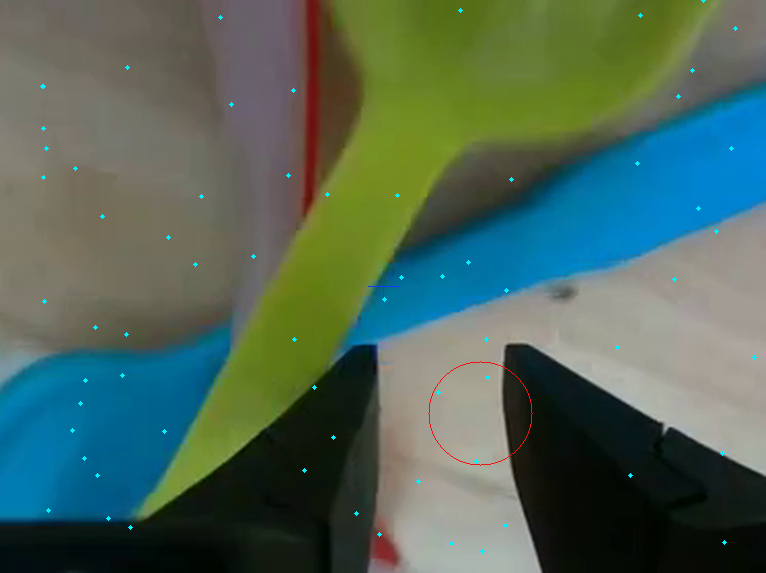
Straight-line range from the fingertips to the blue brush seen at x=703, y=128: 5.6 centimeters.
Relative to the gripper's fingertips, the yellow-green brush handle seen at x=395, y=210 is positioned 1.0 centimeters left, 2.9 centimeters up and 0.1 centimeters forward.
